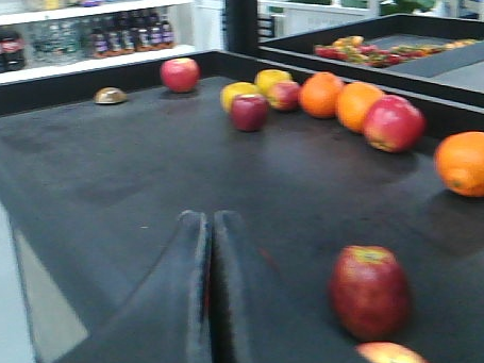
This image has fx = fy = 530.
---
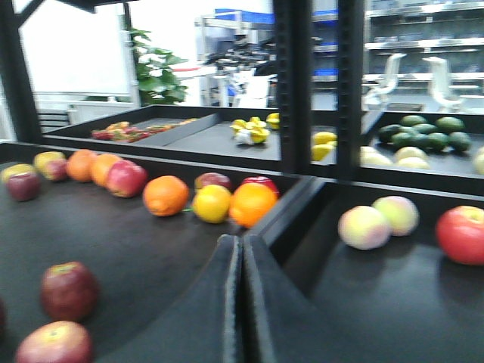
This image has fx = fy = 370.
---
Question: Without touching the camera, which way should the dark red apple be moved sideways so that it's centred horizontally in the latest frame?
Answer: Right.

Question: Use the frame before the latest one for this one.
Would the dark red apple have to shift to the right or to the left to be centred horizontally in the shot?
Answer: Left.

